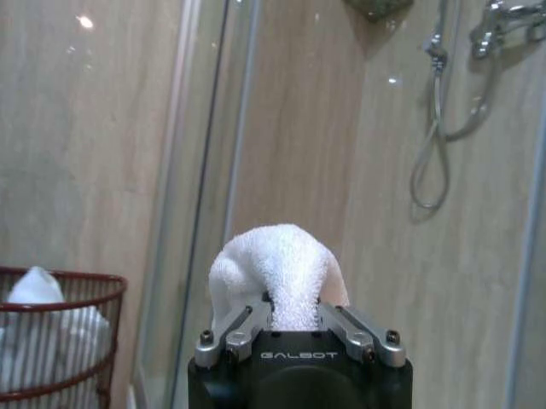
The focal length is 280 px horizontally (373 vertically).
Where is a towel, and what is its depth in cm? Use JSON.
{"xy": [279, 260], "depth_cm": 19.5}
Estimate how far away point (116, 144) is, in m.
0.85
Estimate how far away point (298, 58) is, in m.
1.17
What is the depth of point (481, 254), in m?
0.84
